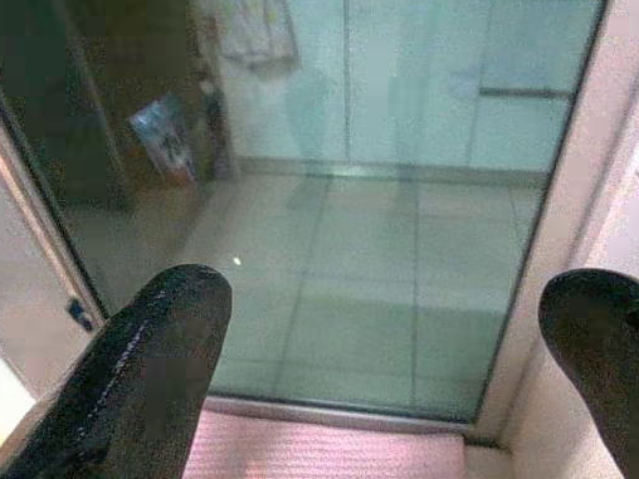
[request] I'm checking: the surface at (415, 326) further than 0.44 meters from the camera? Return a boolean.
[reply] True
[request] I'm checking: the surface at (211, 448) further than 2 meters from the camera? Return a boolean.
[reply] False
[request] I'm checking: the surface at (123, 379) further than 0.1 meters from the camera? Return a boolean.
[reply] False
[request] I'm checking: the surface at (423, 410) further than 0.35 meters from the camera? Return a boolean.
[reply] True
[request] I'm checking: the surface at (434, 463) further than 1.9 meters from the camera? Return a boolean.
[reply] False
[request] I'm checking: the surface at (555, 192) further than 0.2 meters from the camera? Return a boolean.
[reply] True
